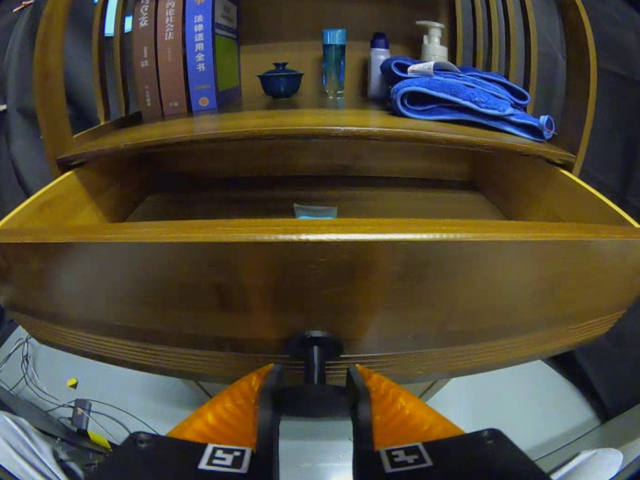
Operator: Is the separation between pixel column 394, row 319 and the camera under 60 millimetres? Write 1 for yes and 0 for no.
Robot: 0
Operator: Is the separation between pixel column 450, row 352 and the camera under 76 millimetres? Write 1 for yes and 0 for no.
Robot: 0
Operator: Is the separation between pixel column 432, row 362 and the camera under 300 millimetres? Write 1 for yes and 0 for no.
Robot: 1
